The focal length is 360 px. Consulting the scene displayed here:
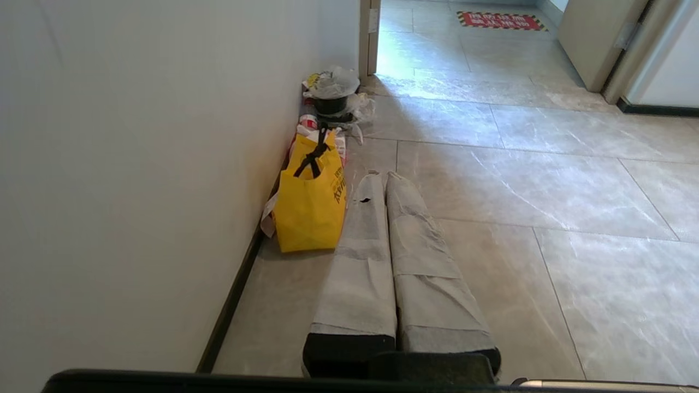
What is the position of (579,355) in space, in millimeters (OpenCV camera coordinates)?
(501, 331, 755)

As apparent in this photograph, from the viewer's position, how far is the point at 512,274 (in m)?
0.91

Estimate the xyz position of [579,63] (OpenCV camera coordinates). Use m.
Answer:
(1.232, -0.742, 1.862)

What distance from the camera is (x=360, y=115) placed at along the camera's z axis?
4.521 ft

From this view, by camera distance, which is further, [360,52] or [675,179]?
[360,52]

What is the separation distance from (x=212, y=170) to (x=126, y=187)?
0.771ft

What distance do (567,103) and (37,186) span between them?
1.90m

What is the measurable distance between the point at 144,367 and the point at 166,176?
292 millimetres

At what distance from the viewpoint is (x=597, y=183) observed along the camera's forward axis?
1.19 m

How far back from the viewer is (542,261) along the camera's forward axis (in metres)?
0.94

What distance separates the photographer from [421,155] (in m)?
1.30

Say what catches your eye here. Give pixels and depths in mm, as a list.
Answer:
- yellow bag (312, 202): 815 mm

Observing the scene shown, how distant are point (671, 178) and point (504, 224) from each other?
0.71m

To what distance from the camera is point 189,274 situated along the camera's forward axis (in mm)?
641

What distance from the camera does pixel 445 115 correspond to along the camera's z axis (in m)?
1.53

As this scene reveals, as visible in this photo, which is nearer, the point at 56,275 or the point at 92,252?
the point at 56,275

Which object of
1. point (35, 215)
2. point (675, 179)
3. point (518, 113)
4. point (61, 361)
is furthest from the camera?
point (518, 113)

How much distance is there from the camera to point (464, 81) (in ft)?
5.89
